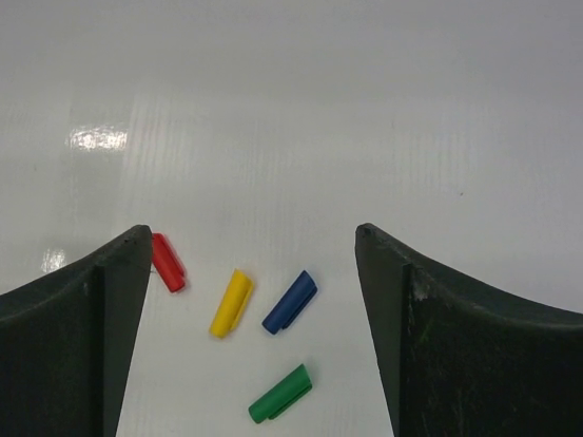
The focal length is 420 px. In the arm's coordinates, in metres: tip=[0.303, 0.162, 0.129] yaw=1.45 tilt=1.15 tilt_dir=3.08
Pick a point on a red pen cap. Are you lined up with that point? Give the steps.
Red pen cap: at (166, 260)
Going straight down, the gripper lands at: (280, 261)
Gap right in the image ≈ -0.073 m
Gap up in the image ≈ 0.001 m
Image right, in the arm's axes = (cos(yaw), sin(yaw)) = (cos(1.45), sin(1.45)) = (0.121, 0.993)
Image up, in the arm's axes = (-sin(yaw), cos(yaw)) = (-0.993, 0.121)
Move = gap right · image right + gap up · image up = -0.073 · (0.121, 0.993) + 0.001 · (-0.993, 0.121) = (-0.010, -0.072) m
Goal = tip + move = (0.303, 0.162) + (-0.010, -0.072) = (0.293, 0.090) m
Length of the move = √((-0.010)² + (-0.072)²) = 0.073 m
Lined up (within 0.02 m)? 0.073 ≥ 0.02, so no
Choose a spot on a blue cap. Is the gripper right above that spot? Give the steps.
Blue cap: at (302, 291)
Going straight down, the gripper lands at: (280, 261)
Gap right in the image ≈ 0.013 m
Gap up in the image ≈ -0.020 m
Image right, in the arm's axes = (cos(yaw), sin(yaw)) = (cos(1.45), sin(1.45)) = (0.121, 0.993)
Image up, in the arm's axes = (-sin(yaw), cos(yaw)) = (-0.993, 0.121)
Move = gap right · image right + gap up · image up = 0.013 · (0.121, 0.993) + (-0.020) · (-0.993, 0.121) = (0.021, 0.010) m
Goal = tip + move = (0.303, 0.162) + (0.021, 0.010) = (0.324, 0.172) m
Length of the move = √(0.021² + 0.010²) = 0.023 m
Lined up (within 0.02 m)? 0.023 ≥ 0.02, so no
